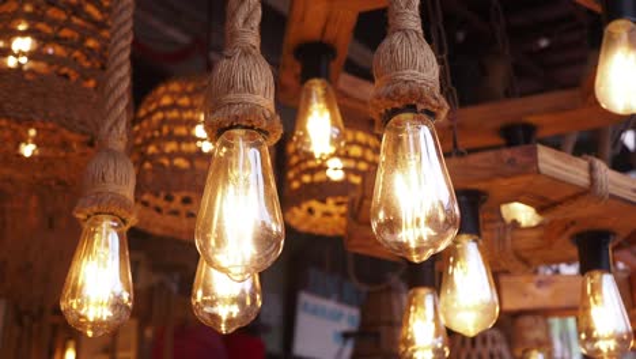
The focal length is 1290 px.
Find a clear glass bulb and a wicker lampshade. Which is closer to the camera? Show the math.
Clear glass bulb: at (239, 207), depth ≈ 103.6 cm
Wicker lampshade: at (171, 157), depth ≈ 165.2 cm
Depths: 103.6 < 165.2
Closer: clear glass bulb
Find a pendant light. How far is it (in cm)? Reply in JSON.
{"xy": [468, 275], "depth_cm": 135.8}
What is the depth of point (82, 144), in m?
1.554
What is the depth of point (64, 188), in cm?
164.1
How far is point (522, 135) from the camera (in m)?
1.581
